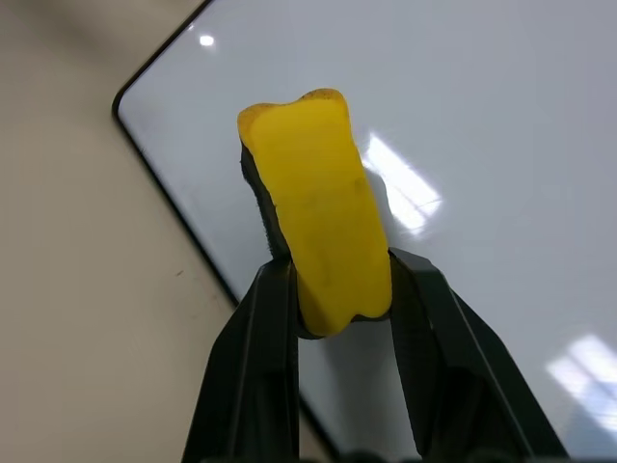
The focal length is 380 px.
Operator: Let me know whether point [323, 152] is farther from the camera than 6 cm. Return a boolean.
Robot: True
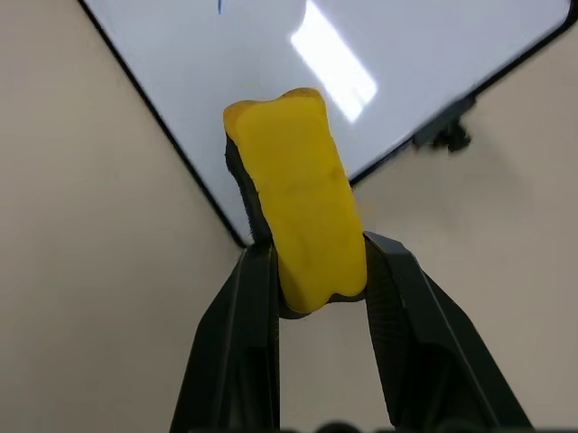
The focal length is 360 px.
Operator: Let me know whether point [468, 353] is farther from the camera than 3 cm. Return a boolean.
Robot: True
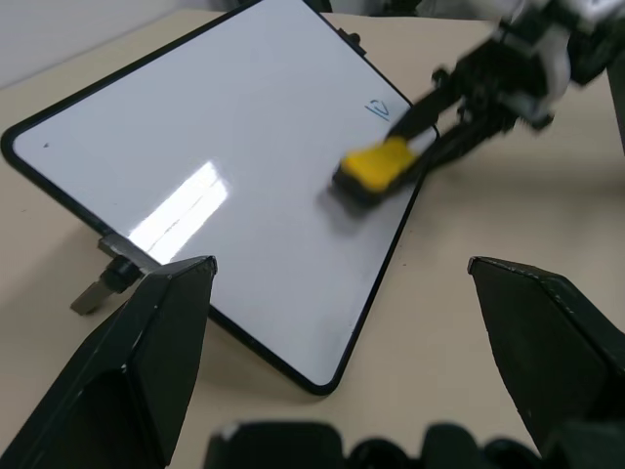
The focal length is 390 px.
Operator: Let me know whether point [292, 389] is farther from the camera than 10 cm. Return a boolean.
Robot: True
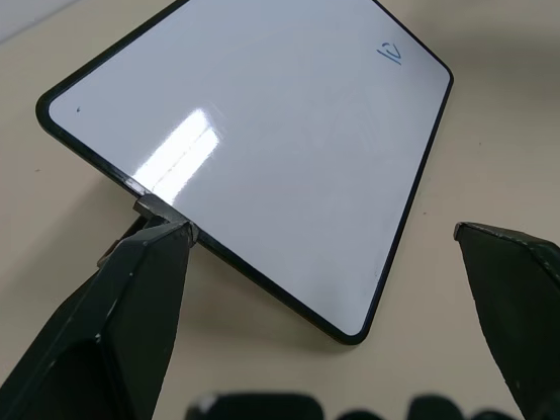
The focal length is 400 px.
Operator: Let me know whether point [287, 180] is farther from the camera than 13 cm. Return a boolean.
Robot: True
